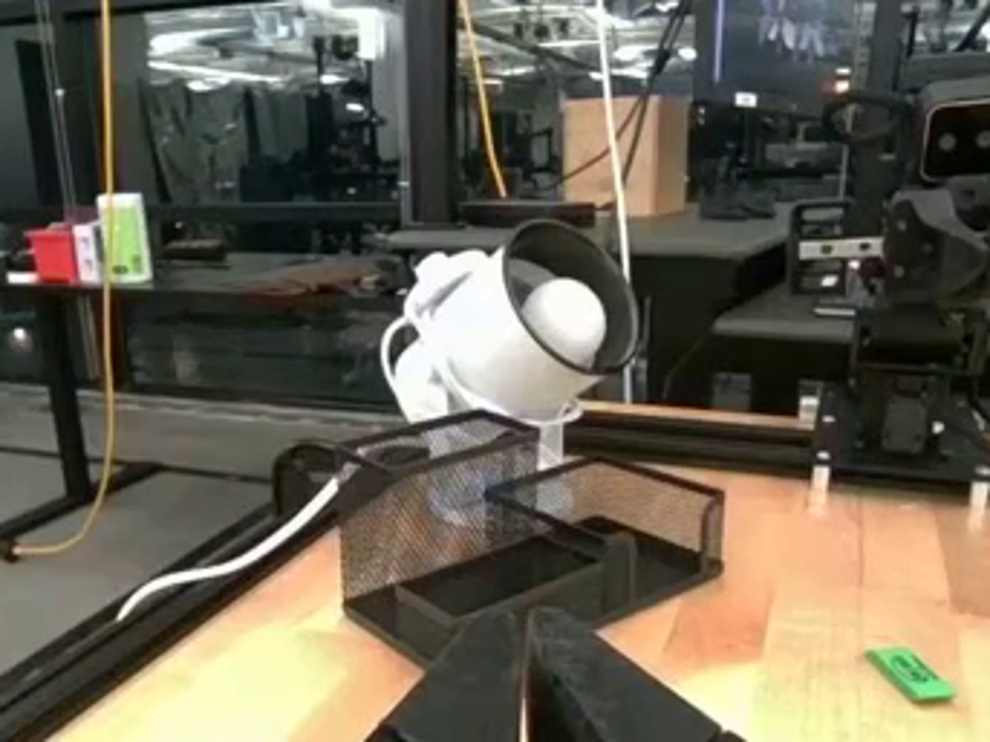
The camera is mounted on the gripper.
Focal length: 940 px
Prompt: How far ahead of the fingertips, along the approach axis, is the black organizer at (480, 535)?
Response: 0.413 m

